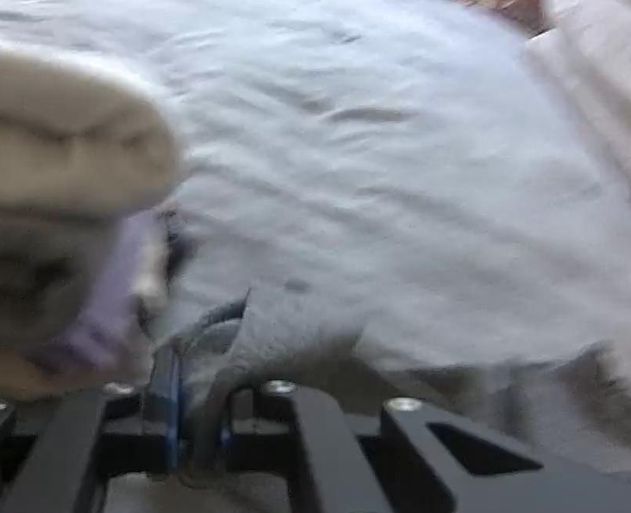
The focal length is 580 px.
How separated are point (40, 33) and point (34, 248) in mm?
390

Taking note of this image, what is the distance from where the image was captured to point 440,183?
1.636 ft

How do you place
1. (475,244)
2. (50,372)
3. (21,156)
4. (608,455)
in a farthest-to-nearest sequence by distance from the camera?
1. (475,244)
2. (608,455)
3. (50,372)
4. (21,156)

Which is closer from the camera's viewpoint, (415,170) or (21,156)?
(21,156)

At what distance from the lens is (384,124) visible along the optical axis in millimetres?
553

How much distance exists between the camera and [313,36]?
688mm

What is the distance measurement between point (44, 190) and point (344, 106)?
0.431m

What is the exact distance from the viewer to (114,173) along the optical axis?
0.532 feet

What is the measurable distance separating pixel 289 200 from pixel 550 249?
0.818 feet

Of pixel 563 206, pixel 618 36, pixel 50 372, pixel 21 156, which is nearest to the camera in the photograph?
pixel 21 156

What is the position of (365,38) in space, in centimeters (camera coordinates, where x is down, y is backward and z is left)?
(-29.5, -76.0, -7.7)

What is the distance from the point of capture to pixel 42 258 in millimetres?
151

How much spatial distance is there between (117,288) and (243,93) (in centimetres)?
33.4

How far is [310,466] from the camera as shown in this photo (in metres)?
0.077

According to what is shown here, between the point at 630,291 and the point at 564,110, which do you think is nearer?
the point at 630,291

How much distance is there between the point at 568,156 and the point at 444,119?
0.212 m

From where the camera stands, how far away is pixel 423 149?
539 mm

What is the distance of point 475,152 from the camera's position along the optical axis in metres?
0.588

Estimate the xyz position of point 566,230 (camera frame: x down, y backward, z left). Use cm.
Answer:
(-2.1, -52.9, -24.5)

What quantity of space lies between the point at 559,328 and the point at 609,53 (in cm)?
60.9

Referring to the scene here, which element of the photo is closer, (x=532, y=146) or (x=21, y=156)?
(x=21, y=156)

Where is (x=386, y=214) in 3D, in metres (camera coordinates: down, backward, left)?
(-0.030, -0.422, -0.052)

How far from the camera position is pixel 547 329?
1.299ft
